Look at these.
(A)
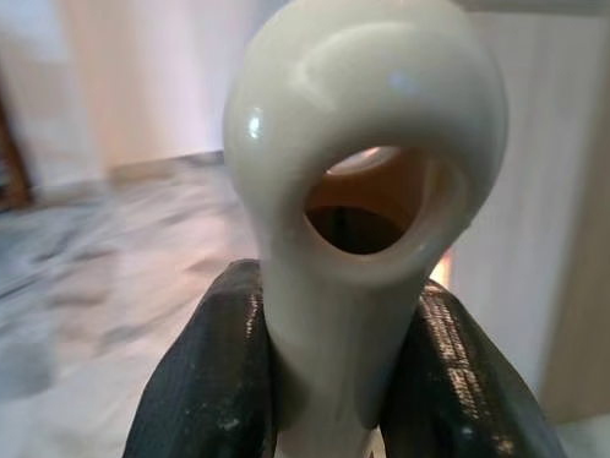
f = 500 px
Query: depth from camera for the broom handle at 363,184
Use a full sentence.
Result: From the viewpoint of this photo, the broom handle at 363,184 is 0.064 metres away.
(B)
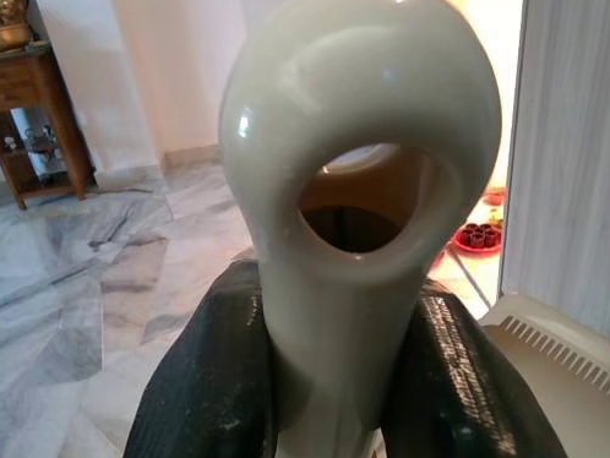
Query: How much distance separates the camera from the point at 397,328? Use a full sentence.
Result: From where the picture was taken, the point at 397,328 is about 0.067 metres away.
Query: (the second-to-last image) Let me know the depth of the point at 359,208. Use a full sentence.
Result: Along the camera's viewing axis, the point at 359,208 is 0.065 metres out.
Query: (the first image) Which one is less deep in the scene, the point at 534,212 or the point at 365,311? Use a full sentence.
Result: Weighing the point at 534,212 against the point at 365,311 for camera distance, the nearer is the point at 365,311.
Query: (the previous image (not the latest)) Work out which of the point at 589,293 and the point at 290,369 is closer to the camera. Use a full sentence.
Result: Comparing the point at 589,293 and the point at 290,369, the smaller distance from the camera belongs to the point at 290,369.
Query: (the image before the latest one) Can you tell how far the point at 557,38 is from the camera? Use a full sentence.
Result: The z-distance from the camera to the point at 557,38 is 0.802 metres.
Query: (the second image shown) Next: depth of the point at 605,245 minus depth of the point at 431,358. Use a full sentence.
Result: The point at 605,245 is farther from the camera than the point at 431,358 by 0.726 metres.
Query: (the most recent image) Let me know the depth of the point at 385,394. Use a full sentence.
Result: The depth of the point at 385,394 is 0.077 metres.
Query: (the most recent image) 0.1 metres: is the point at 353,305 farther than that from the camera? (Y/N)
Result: N.
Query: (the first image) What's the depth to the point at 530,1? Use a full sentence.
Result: Looking through the camera, the point at 530,1 is about 0.835 metres away.
